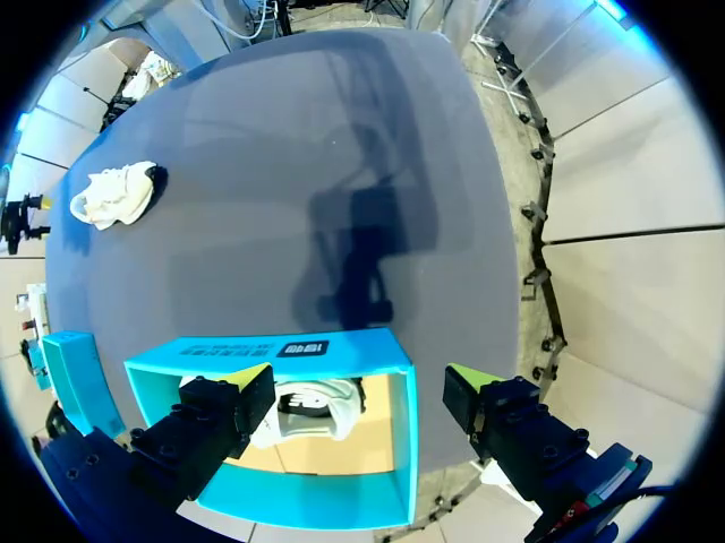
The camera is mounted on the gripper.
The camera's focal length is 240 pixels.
- Does the surface at (428, 154) or the surface at (299, 434) sit farther from the camera?
- the surface at (428, 154)
- Work out whether the surface at (324, 287) or the surface at (556, 180) is the more distant one.
- the surface at (556, 180)
- So is the surface at (445, 98) further from the camera than 170 millimeters, would you say? (yes/no)
- yes
- For this image, determine the depth of the surface at (296, 118). Give it in mm.
- 326 millimeters
